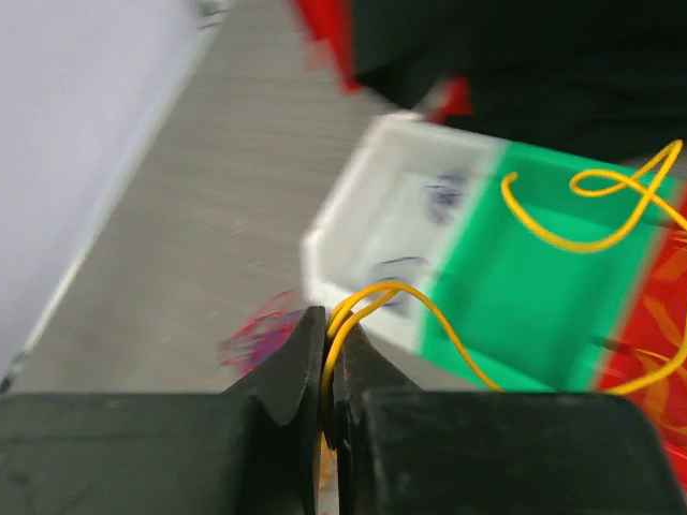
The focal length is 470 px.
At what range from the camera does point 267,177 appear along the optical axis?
1.867 feet

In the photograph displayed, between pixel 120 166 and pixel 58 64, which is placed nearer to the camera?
pixel 58 64

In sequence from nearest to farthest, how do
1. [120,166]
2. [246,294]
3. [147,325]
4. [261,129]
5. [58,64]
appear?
[246,294] → [147,325] → [261,129] → [58,64] → [120,166]

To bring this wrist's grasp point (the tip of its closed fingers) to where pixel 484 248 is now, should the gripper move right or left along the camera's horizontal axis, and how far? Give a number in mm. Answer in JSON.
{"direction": "right", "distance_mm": 122}

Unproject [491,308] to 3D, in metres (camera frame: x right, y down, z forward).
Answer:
(0.126, 0.044, 0.397)

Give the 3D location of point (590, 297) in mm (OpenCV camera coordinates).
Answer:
(197, 32, 370)

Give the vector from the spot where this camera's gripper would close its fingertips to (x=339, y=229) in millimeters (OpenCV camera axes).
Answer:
(2, -46, 276)

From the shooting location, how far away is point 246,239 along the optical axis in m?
0.543

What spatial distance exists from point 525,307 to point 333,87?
366 millimetres

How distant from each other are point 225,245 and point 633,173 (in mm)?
413

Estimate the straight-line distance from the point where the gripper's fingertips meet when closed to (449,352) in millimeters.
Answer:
231

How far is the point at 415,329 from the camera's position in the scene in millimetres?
370

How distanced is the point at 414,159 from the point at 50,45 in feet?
1.802

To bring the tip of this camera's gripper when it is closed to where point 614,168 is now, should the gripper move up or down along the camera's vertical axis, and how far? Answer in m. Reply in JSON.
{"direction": "up", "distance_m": 0.082}

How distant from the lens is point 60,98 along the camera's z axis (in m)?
0.665

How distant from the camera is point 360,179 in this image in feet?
1.397

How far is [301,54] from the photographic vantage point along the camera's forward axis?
0.637 meters

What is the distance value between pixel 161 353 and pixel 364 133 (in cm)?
34.3

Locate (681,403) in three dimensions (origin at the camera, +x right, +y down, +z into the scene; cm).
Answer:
(23.0, 10.0, 31.5)

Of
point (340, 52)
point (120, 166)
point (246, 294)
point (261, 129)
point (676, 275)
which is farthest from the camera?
point (120, 166)

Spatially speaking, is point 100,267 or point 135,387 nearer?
point 135,387

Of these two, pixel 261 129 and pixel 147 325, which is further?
pixel 261 129

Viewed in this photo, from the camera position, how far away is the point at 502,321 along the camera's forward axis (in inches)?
15.33

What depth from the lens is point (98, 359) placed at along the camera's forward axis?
56.2cm

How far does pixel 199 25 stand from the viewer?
2.704ft

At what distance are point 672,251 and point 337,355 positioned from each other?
34.7cm

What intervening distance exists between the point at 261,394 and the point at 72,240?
770 mm
